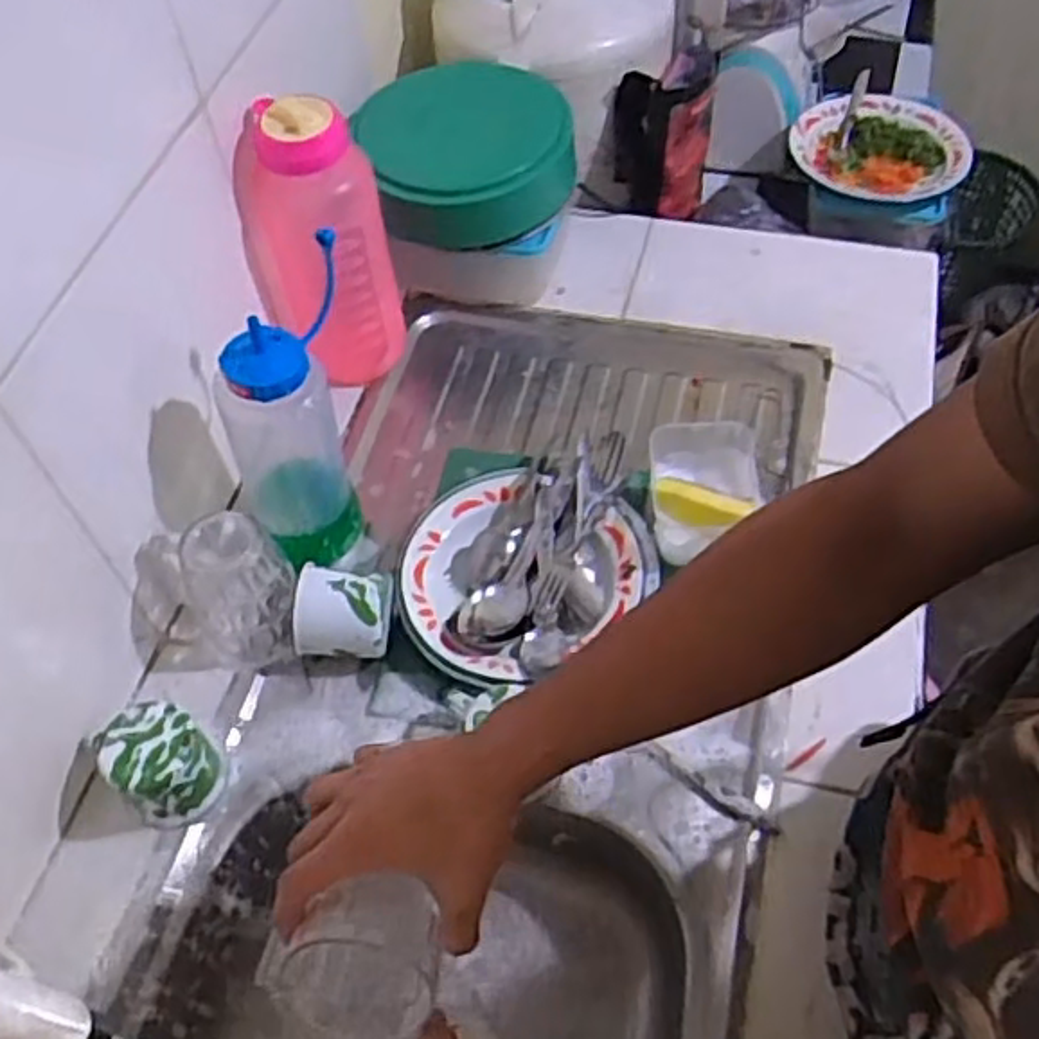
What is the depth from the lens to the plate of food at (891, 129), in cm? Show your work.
Edges: (806, 109), (954, 188)
Physical span across the view ≈ 19.3 cm
Apparent span = √((954 - 806)² + (188 - 109)²) = 168 px
Focal length ≈ 1020 px
Depth = focal length × physical span / apparent span = 1020 × 19.3 / 168 = 117.2 cm
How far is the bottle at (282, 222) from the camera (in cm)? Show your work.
Edges: (285, 95), (345, 386)
Physical span across the view ≈ 26.5 cm
Apparent span = √((345 - 285)² + (386 - 95)²) = 297 px
Depth = focal length × physical span / apparent span = 1020 × 26.5 / 297 = 91.0 cm
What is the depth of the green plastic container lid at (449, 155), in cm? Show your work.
Edges: (352, 136), (575, 136)
Physical span across the view ≈ 21.8 cm
Apparent span = 575 - 352 = 223 px
Depth = focal length × physical span / apparent span = 1020 × 21.8 / 223 = 99.7 cm
